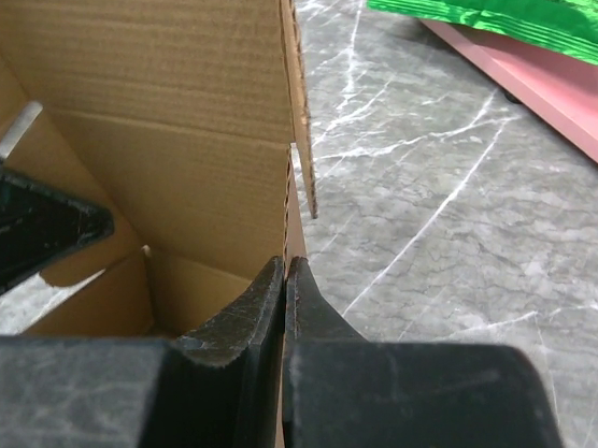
1. For this image, determine the depth of the spot at (465,222). Give it in centimetres. Leave out the unit.
28.6
2. Guess how far the spot at (398,30) is from the lens. Give it in centimetres. Leave out the unit.
38.2
3. Give the depth of the spot at (446,219) relative to the camera. Give it in centimetres. Leave out the unit.
28.8
4. Identify whichever of the spot at (495,338) and the spot at (444,94) lies farther from the camera.
spot at (444,94)
5. Tell me the distance between the camera and the spot at (541,81). Give it in centimetres. Leave out the unit.
30.2
6. camera to the spot at (513,330) distance pls
Give it in centimetres. Leave out the unit.
25.0
